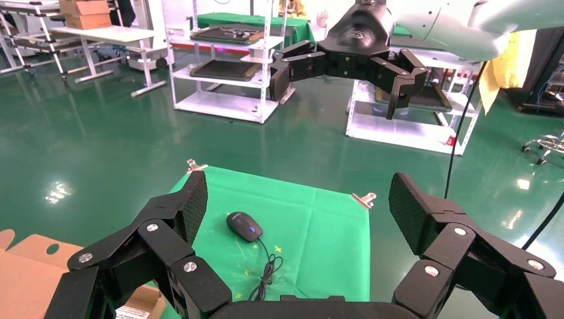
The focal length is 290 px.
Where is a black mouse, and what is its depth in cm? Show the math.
Location: (243, 226)
Opposite edges: (230, 214), (257, 238)
Size in pixels = √((257 - 230)² + (238 - 214)²) = 36 px
Actual size ≈ 9.7 cm
Distance from the camera = focal length · actual size / size in pixels = 290 · 9.7 / 36 = 78.1 cm
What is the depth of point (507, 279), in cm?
9.3
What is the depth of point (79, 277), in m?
0.084
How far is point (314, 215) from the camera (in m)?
0.826
